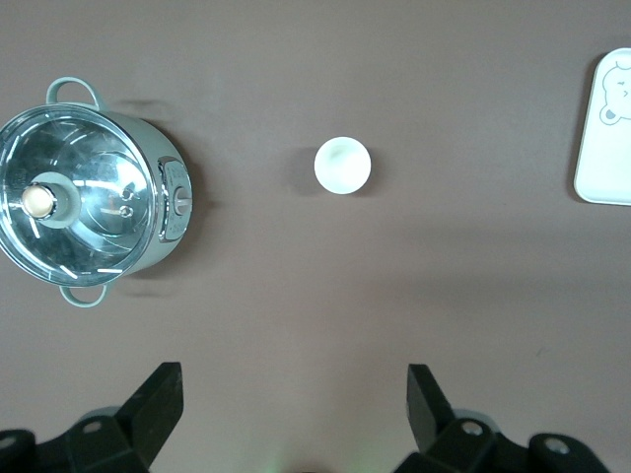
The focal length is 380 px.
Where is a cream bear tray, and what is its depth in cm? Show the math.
Position in the image: (606, 127)
Endpoints: (602, 58), (602, 203)
Apparent size = 203 - 58 = 145 px
Physical size ≈ 21.1 cm
Depth = focal length · physical size / apparent size = 380 · 21.1 / 145 = 55.3 cm
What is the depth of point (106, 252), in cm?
55.1
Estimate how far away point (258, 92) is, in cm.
59.5
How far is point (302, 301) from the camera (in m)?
0.646
